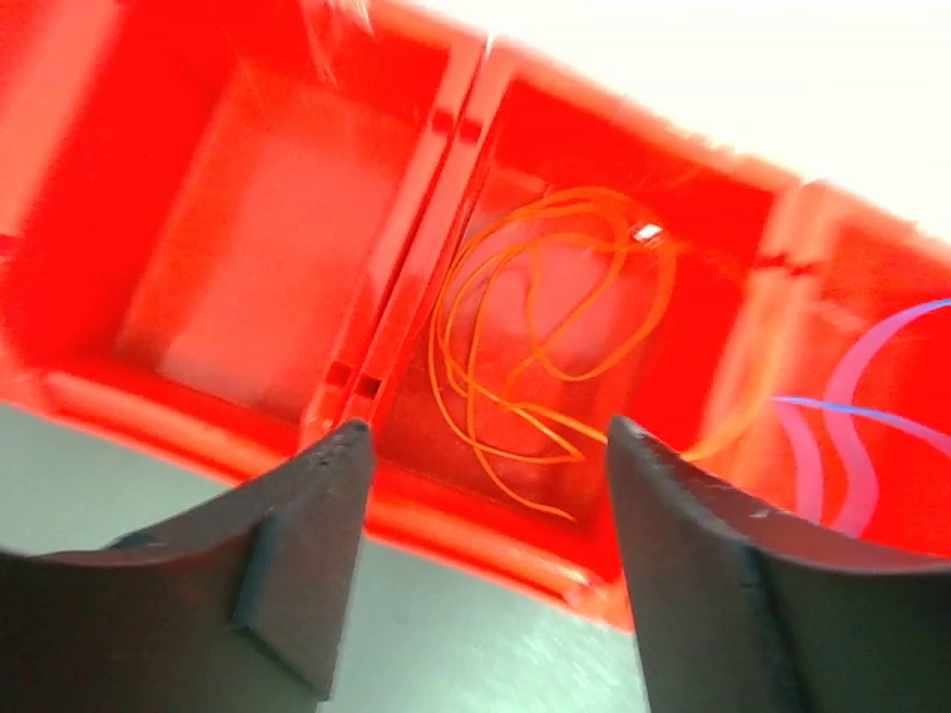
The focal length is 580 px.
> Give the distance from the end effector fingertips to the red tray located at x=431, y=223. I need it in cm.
Estimated at 7.5 centimetres.
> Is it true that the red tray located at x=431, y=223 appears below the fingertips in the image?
No.
